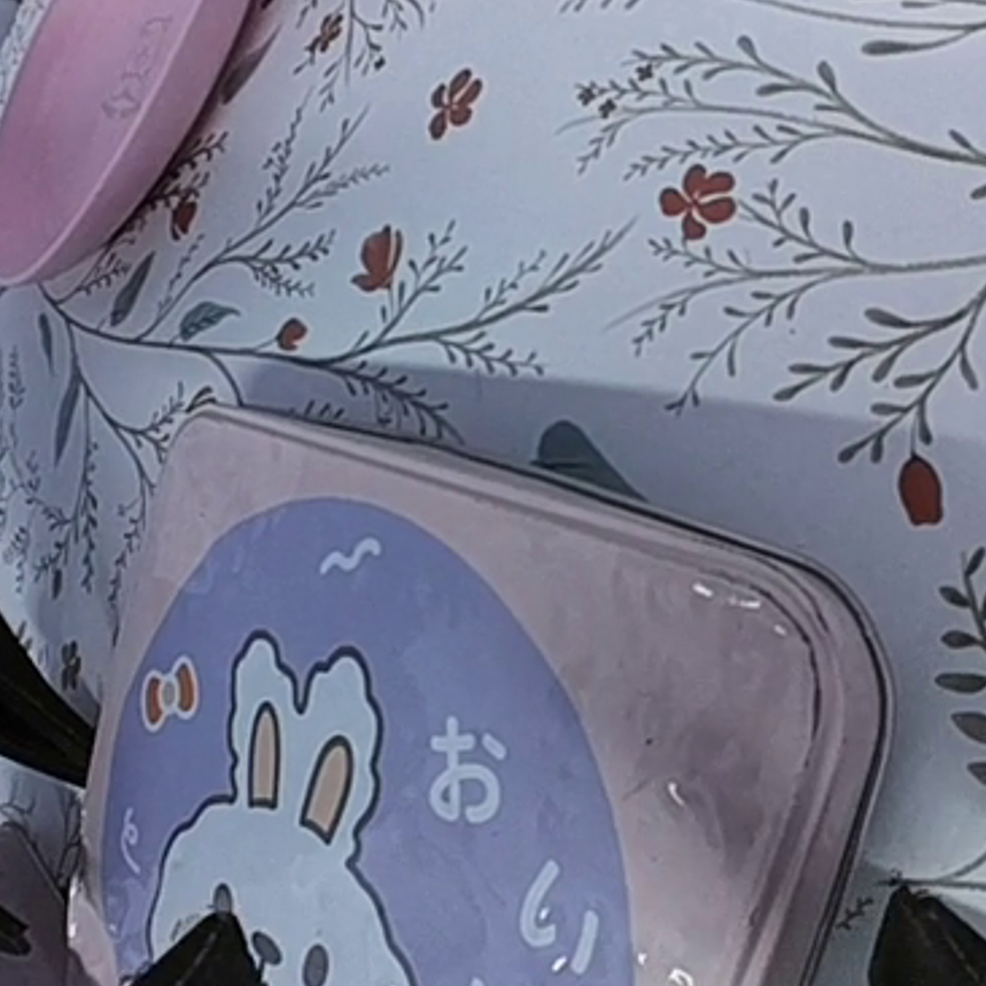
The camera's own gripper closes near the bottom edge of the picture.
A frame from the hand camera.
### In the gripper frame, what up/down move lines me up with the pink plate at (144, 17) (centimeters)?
12.7 centimeters up

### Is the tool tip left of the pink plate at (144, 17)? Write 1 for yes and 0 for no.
0

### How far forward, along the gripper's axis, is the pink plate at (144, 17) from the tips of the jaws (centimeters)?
30.3 centimeters

